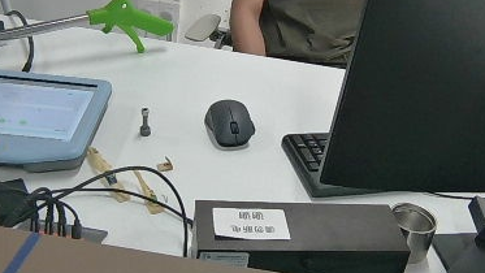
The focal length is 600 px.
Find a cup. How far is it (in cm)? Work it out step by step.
Pixel: (416, 224)
Endpoints: (410, 203), (426, 254)
Span in the image = √((426 - 410)² + (254 - 203)²) = 53 px
Physical span ≈ 6.4 cm
Depth = focal length · physical span / span in the image = 600 · 6.4 / 53 = 72.5 cm
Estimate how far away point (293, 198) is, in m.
0.81
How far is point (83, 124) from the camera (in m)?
0.83
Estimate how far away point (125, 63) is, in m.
1.08
